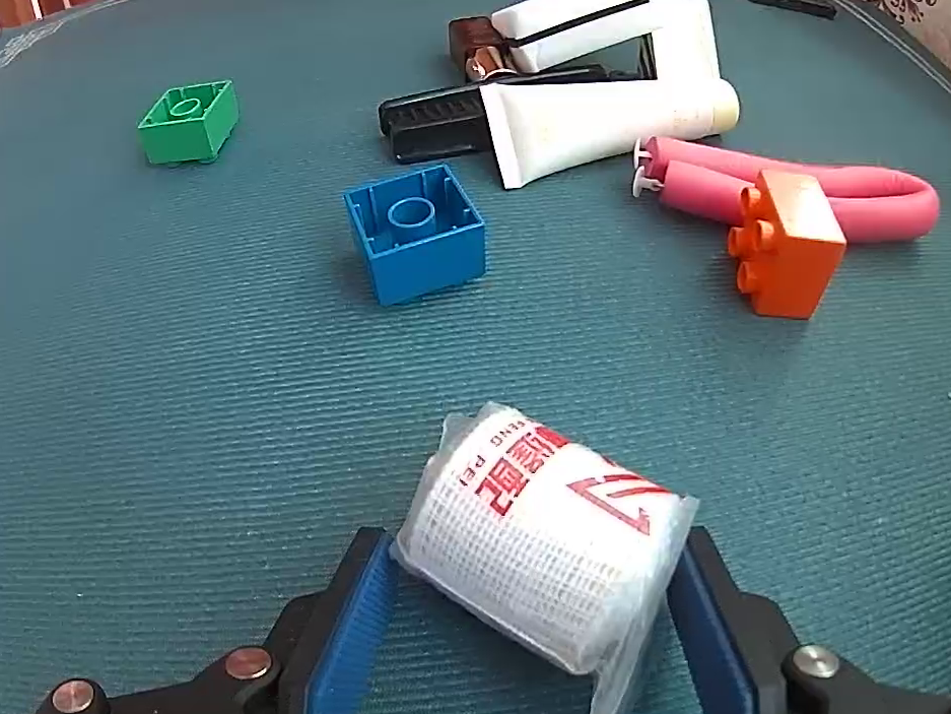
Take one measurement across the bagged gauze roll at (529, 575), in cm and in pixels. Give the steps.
Real size: about 4.5 cm
Endpoints: (407, 514), (648, 635)
Size in pixels = sqrt((648 - 407)^2 + (635 - 514)^2) = 270 px
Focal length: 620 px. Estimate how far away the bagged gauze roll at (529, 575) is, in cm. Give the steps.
Distance = focal length * real size / size in pixels = 620 * 4.5 / 270 = 10.3 cm
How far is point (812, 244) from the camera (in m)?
0.15
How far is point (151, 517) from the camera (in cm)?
12.8
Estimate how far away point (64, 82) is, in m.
0.28
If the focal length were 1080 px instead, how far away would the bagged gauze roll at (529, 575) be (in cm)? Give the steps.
Distance = focal length * real size / size in pixels = 1080 * 4.5 / 270 = 18.0 cm
